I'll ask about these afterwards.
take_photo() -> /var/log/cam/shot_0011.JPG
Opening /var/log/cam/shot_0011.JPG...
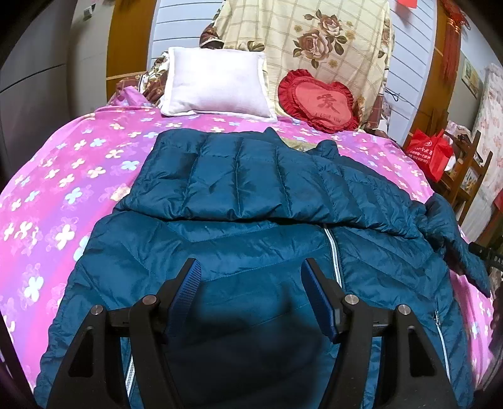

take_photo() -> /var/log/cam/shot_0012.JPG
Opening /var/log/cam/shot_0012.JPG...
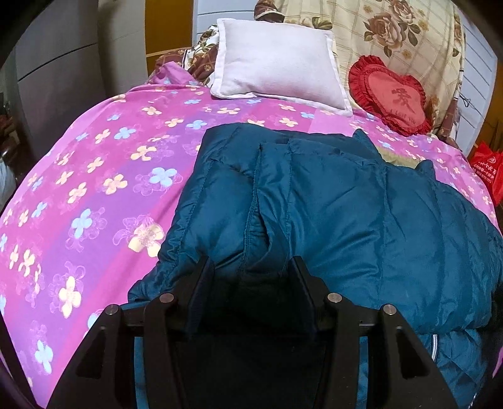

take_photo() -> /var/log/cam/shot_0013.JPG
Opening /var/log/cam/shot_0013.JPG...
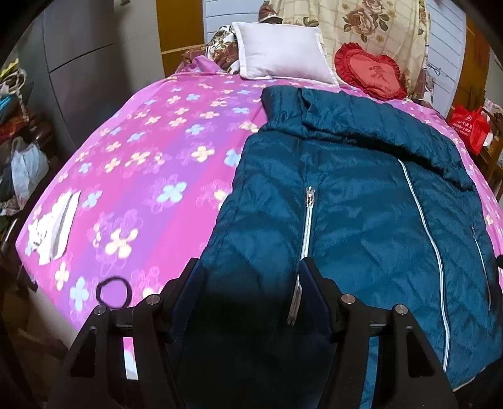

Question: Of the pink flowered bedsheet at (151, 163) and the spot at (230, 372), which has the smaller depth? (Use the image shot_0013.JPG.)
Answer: I'd say the spot at (230, 372).

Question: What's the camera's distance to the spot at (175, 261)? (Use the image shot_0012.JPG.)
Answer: Estimated at 10.8 cm.

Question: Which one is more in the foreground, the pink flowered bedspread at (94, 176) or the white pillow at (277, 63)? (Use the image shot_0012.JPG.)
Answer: The pink flowered bedspread, I think.

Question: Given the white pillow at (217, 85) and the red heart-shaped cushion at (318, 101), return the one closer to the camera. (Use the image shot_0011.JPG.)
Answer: The white pillow is nearer.

